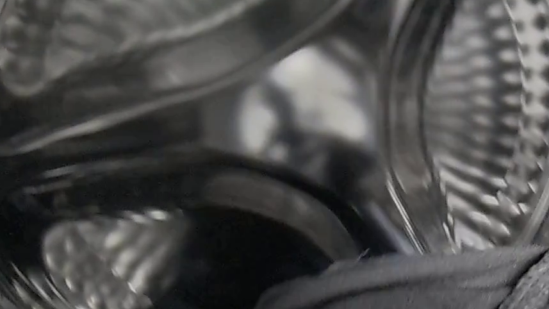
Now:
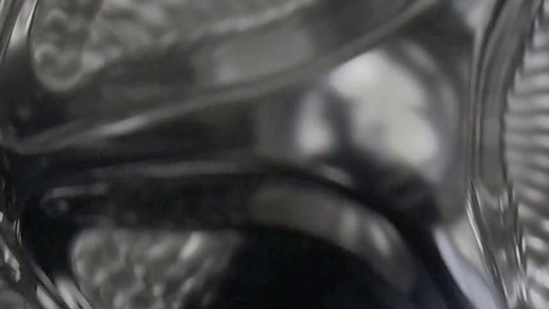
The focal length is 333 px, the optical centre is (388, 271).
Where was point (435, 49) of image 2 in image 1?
[360, 43]
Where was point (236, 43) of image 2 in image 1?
[185, 48]
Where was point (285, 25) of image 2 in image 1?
[229, 26]
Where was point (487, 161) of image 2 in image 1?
[408, 143]
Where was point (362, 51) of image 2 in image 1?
[297, 48]
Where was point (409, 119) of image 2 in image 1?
[341, 105]
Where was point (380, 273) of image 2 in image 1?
[322, 247]
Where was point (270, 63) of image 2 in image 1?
[213, 63]
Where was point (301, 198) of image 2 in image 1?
[247, 183]
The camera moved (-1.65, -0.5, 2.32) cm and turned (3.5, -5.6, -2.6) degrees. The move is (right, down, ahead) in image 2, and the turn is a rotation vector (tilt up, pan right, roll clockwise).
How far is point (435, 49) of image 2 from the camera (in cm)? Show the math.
Same point in image 1: (360, 43)
Lens distortion: too large to triangulate
Depth ~ 15.0 cm
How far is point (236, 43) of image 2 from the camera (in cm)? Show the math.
Same point in image 1: (185, 48)
Lens distortion: too large to triangulate
Depth ~ 13.4 cm
